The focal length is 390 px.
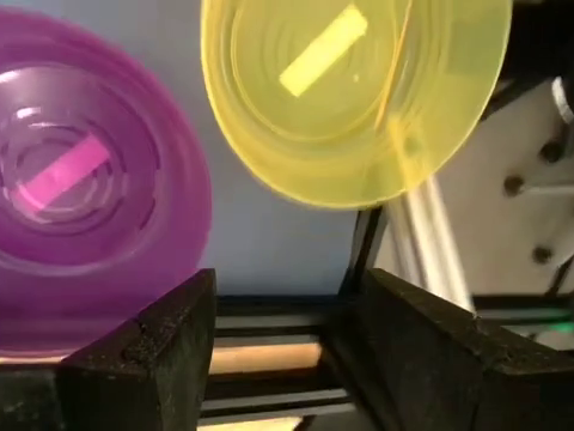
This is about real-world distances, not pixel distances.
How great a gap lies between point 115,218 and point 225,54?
9.4 centimetres

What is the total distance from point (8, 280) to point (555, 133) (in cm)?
135.5

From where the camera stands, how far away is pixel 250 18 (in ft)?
0.567

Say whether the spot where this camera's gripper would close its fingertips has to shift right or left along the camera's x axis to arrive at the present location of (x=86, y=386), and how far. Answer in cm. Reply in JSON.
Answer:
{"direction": "left", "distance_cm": 2.2}

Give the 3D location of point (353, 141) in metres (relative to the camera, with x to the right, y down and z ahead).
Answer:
(0.035, -0.039, 0.212)

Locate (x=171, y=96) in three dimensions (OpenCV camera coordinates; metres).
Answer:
(-0.053, -0.054, 0.174)

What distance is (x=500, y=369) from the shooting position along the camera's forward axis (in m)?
0.059

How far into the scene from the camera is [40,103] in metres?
0.154

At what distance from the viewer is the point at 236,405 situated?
243mm

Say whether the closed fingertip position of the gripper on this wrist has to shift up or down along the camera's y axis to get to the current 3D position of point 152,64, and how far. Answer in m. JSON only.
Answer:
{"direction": "up", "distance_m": 0.086}

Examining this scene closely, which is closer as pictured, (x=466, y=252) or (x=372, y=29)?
(x=372, y=29)

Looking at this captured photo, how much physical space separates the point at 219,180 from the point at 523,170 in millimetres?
1222

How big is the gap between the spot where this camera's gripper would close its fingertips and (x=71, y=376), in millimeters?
78

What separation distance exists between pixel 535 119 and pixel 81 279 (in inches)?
49.36

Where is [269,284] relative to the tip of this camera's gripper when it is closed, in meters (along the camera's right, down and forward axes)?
(-0.012, 0.023, 0.132)

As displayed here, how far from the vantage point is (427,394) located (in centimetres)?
7.6

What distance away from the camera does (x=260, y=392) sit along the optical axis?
0.250m

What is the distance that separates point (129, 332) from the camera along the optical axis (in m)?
0.067

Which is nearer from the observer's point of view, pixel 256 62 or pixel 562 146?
pixel 256 62

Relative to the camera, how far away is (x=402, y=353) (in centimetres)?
8.5

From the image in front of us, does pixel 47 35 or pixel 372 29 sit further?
pixel 372 29

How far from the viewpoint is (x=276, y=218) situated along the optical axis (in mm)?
224

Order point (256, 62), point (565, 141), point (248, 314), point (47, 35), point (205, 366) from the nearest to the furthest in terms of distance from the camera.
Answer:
1. point (205, 366)
2. point (47, 35)
3. point (256, 62)
4. point (248, 314)
5. point (565, 141)

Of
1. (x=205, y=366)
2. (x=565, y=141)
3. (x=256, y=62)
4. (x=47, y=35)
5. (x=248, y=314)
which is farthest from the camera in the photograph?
(x=565, y=141)

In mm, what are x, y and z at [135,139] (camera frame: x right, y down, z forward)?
(-71, -35, 175)

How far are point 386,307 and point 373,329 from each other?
1.0 cm

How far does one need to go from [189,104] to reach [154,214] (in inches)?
2.24
